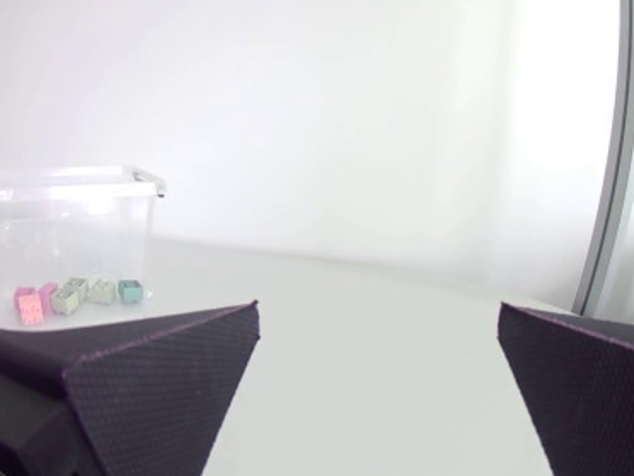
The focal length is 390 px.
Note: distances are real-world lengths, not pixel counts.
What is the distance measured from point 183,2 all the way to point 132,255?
0.554 m

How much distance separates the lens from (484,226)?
2.663 ft

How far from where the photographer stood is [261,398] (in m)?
0.365

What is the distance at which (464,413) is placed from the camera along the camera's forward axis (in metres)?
0.352

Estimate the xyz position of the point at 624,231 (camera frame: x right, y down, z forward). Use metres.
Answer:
(0.556, -0.004, 0.546)

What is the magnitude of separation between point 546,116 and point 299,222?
1.997ft

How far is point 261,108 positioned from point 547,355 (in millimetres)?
753

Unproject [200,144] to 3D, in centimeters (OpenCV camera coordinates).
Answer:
(-24.8, -19.0, 76.9)

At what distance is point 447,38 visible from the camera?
702mm

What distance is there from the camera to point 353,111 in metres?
0.750

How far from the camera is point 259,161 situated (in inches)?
30.66

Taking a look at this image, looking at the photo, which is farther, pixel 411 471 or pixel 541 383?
pixel 411 471

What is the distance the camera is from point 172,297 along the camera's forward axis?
55.3cm

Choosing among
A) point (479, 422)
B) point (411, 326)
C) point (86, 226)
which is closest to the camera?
point (479, 422)

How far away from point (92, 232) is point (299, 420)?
31.9 cm

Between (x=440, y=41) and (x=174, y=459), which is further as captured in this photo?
(x=440, y=41)

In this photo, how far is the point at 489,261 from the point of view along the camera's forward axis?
2.737ft
